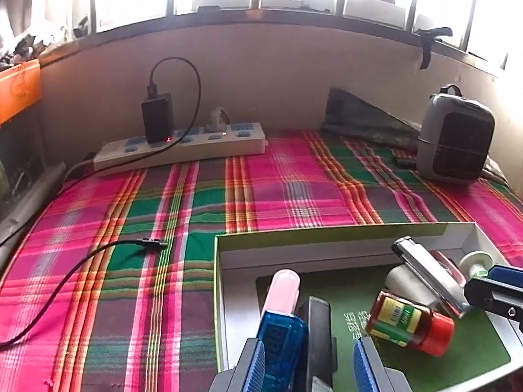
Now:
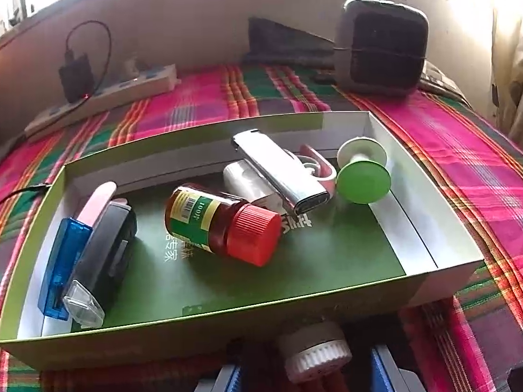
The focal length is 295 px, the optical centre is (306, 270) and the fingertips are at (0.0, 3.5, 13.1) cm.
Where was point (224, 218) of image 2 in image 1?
[425, 323]
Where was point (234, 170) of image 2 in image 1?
[401, 274]
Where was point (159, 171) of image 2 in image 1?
[313, 258]
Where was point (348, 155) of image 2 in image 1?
[469, 264]
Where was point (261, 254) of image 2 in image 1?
[443, 349]
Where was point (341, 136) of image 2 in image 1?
[453, 241]
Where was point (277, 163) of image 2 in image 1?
[437, 273]
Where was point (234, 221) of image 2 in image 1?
[432, 326]
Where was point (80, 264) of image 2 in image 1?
[313, 362]
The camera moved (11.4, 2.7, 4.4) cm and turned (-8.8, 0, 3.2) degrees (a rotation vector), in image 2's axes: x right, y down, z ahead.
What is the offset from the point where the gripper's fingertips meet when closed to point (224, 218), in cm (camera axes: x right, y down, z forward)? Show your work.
Match in image 1: (425, 323)
Lens distortion: small
Without the rotation = (425, 323) rotated by (8.8, 0, -3.2) degrees = (425, 271)
Disparity in x = 425 - 224 = 201 px
Pixels from centre = 425 - 306 = 119 px
Depth = (focal length * move right - pixels from centre * move ahead) / disparity = (295 * 11.4 - 119 * 4.4) / 201 = (3363 - 523.6) / 201 = 2839.4 / 201 = 14.1 cm
Right of the camera ≈ -4.1 cm
Down from the camera ≈ -2.6 cm
From the fingertips = (right, down, depth) - fingertips = (-4.1, -2.6, 14.1) - (0.0, 3.5, 13.1) = (-4.1, -6.1, 1.0) cm
Between the fingers? no
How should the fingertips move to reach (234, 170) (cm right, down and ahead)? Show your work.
Match in image 1: (401, 274)
Lens distortion: small
Without the rotation = (401, 274) rotated by (8.8, 0, -3.2) degrees = (401, 223)
Disparity in x = 401 - 234 = 167 px
Pixels from centre = 401 - 306 = 95 px
Depth = (focal length * move right - pixels from centre * move ahead) / disparity = (295 * 11.4 - 95 * 4.4) / 167 = (3363 - 418) / 167 = 2945 / 167 = 17.6 cm
Right of the camera ≈ -4.6 cm
Down from the camera ≈ -6.4 cm
From the fingertips = (right, down, depth) - fingertips = (-4.6, -6.4, 17.6) - (0.0, 3.5, 13.1) = (-4.6, -9.9, 4.5) cm
Between the fingers? no
